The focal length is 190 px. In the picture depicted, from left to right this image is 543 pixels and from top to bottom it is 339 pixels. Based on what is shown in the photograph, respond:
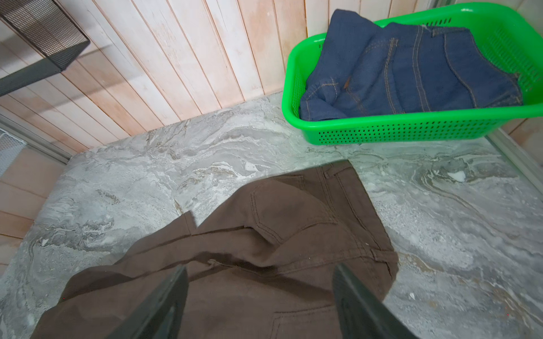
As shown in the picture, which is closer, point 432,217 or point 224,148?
point 432,217

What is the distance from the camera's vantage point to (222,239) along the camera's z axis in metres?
0.34

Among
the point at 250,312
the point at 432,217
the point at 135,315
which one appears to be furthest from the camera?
the point at 432,217

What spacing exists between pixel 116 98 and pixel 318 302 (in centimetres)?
67.7

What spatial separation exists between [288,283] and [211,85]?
501 millimetres

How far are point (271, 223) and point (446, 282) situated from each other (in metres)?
0.24

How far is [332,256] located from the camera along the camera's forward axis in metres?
0.23

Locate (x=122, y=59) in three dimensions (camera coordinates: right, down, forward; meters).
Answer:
(-0.341, -0.253, 0.478)

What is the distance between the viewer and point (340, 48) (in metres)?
0.39

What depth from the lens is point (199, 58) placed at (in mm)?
488

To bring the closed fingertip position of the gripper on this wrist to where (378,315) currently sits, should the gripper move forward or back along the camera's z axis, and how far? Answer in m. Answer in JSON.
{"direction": "back", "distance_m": 0.032}

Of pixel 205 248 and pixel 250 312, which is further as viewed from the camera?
pixel 205 248

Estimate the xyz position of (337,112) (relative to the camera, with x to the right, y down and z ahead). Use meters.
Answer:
(0.134, -0.087, 0.321)

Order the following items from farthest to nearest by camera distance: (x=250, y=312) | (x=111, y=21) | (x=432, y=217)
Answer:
(x=111, y=21) > (x=432, y=217) > (x=250, y=312)

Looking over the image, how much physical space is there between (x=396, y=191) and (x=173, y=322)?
35.9 cm

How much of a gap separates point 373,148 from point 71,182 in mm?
857

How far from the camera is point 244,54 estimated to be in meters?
0.49

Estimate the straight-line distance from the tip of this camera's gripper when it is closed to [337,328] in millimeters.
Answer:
165

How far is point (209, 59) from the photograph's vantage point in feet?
1.61

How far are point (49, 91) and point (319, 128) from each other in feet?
2.38

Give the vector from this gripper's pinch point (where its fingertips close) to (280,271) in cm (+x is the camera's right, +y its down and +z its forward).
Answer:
(2.9, 7.9, 15.5)

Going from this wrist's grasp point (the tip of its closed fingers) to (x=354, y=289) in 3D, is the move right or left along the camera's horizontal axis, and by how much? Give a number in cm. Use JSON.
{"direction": "right", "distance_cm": 3.8}

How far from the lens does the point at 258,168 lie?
423 mm

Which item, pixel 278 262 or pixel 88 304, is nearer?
pixel 278 262

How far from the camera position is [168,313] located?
0.246 feet

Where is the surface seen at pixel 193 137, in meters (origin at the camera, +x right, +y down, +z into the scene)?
(-0.186, -0.078, 0.541)

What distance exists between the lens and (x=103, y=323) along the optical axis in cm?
30.1
